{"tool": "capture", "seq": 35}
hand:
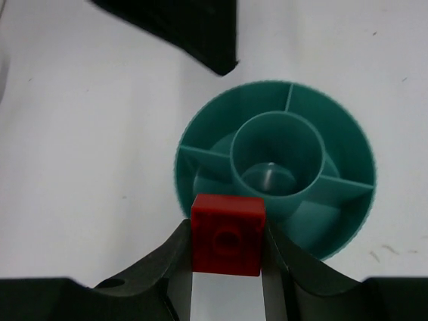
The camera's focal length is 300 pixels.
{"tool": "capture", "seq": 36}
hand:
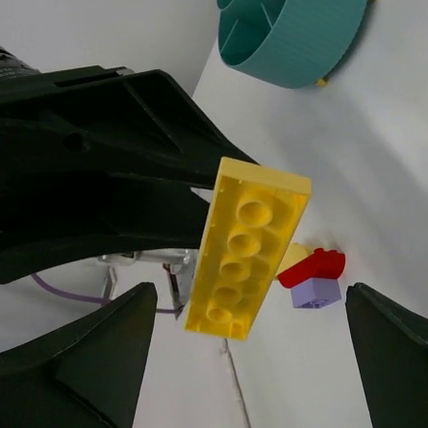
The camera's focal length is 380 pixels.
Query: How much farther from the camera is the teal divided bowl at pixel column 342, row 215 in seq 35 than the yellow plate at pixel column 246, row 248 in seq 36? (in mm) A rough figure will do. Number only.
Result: 108
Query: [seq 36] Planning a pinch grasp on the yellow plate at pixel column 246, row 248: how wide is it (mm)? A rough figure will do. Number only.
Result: 32
